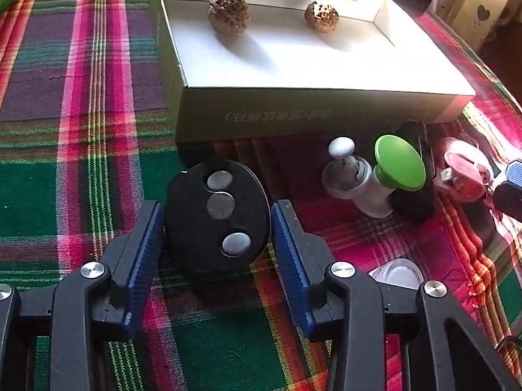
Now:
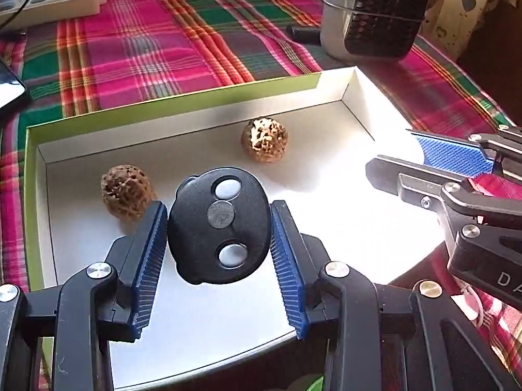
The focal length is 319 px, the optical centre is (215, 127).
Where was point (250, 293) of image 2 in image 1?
hidden
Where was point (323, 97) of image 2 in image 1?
[360, 14]
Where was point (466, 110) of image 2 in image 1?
[469, 67]
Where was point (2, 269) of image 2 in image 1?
[105, 50]
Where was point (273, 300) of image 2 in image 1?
hidden
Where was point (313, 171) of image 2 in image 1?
[354, 48]
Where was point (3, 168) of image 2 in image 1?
out of view
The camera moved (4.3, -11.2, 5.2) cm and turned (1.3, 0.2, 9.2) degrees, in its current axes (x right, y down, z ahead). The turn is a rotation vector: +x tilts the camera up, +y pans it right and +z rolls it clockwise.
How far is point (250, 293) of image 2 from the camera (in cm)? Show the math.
Same point in image 1: hidden, so can't triangulate
Depth ≈ 14.8 cm
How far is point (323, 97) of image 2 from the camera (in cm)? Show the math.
Same point in image 1: (360, 14)
Lens distortion: too large to triangulate
Depth ≈ 24.7 cm
